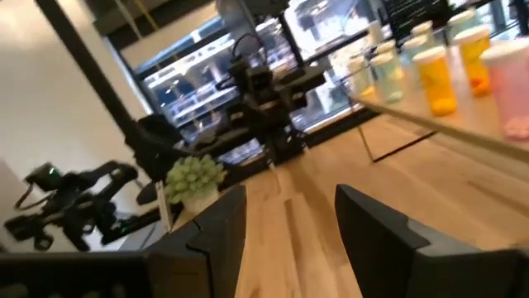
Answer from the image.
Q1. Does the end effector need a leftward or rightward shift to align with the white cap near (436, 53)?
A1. That's right.

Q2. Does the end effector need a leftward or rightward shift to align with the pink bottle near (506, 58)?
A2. That's right.

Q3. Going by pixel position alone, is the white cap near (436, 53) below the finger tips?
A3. No.

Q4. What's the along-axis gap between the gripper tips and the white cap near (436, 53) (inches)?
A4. About 6.1 inches.

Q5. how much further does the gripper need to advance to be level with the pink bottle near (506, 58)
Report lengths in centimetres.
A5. Still 7.9 centimetres.

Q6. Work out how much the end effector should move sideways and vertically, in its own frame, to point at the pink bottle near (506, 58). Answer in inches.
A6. Go 5.4 inches to the right and 2.0 inches up.

